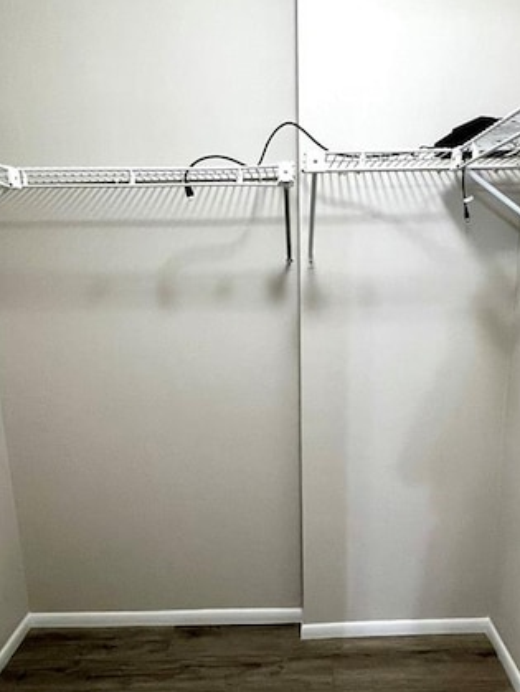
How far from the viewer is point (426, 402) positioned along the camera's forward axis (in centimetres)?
193

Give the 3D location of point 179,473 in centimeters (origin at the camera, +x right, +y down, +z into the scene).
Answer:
(-32, 53, 213)

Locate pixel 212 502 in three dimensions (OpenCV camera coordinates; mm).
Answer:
(-187, 656, 2136)

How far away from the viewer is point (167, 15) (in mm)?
1938

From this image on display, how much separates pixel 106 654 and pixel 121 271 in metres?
1.50

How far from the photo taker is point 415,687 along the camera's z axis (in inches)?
70.3

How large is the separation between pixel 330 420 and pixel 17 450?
1245mm

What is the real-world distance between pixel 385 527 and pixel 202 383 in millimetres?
908

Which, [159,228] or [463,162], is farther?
[159,228]

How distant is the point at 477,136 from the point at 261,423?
1.21 metres

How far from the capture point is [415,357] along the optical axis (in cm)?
192

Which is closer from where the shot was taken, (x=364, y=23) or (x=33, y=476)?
(x=364, y=23)

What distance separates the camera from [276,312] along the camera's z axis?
2.02 m

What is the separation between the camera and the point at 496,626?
6.50 ft

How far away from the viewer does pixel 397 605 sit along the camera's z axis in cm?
204

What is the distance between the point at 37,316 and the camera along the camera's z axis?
2076mm

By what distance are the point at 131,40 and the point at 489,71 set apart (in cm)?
120

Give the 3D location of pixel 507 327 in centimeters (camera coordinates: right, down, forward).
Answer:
(90, -5, 190)

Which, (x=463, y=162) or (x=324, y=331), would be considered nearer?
(x=463, y=162)

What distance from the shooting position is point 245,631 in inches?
84.2

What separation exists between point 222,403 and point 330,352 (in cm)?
48
